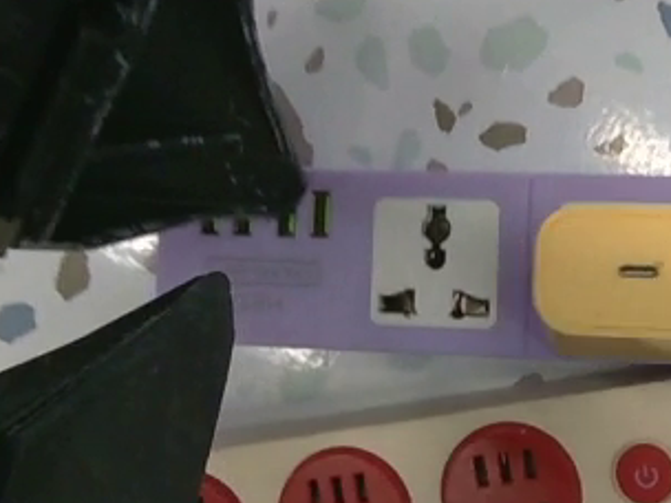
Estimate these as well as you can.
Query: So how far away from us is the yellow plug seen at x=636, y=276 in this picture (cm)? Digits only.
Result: 17.1
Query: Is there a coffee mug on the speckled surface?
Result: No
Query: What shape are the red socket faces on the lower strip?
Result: Round
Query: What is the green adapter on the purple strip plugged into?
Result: The adapter is yellow, not green; it's on the purple strip.
